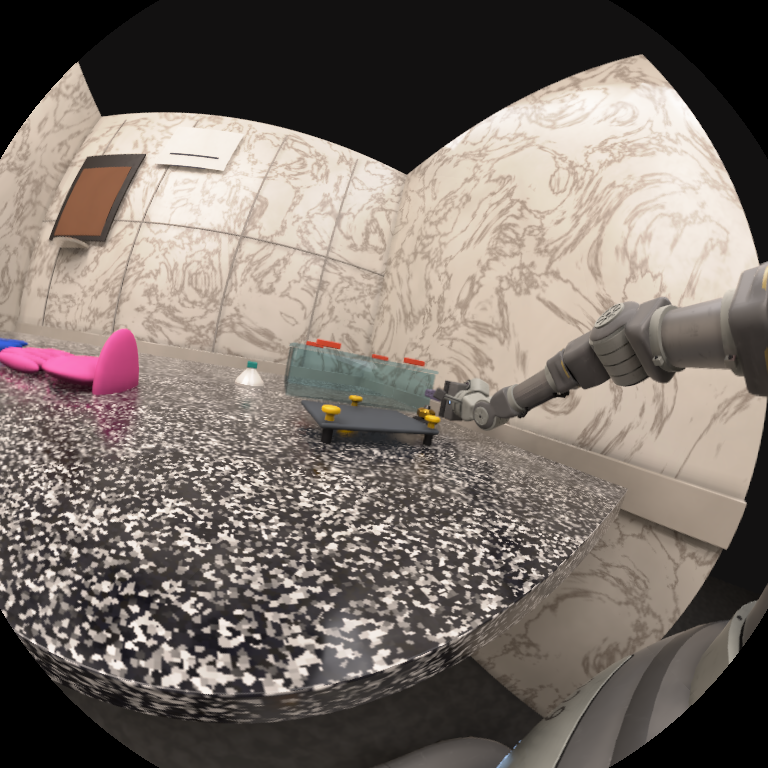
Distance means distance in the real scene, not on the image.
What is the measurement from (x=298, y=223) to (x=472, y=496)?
64.34 inches

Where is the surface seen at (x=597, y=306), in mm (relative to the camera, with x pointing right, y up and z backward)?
(559, 203, -526)

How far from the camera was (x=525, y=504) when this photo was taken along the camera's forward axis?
0.877 feet

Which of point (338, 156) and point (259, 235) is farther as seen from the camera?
point (338, 156)

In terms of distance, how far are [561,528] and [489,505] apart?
8.7cm

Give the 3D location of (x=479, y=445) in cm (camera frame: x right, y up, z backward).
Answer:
(20.5, -13.2, -54.2)

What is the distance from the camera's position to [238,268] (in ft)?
4.06

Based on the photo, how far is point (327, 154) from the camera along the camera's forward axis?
1.31 metres

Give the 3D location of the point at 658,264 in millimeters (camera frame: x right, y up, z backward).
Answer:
(668, 291, -357)

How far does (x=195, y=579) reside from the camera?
0.293 feet

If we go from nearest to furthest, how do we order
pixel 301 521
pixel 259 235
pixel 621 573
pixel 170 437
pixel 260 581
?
pixel 260 581 → pixel 301 521 → pixel 170 437 → pixel 621 573 → pixel 259 235

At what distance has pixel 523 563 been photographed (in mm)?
156

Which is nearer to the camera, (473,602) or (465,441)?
(473,602)

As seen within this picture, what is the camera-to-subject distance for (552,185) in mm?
618

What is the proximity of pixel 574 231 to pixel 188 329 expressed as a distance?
174.1cm

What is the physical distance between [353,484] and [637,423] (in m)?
0.63

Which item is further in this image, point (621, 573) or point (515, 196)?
point (515, 196)

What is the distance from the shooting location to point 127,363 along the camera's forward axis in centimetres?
32.9

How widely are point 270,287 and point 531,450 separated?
144.6 centimetres

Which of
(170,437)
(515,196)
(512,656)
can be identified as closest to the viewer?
(170,437)

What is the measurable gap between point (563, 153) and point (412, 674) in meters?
1.26

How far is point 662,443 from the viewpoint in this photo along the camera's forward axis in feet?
1.14

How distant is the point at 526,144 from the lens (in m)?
0.69
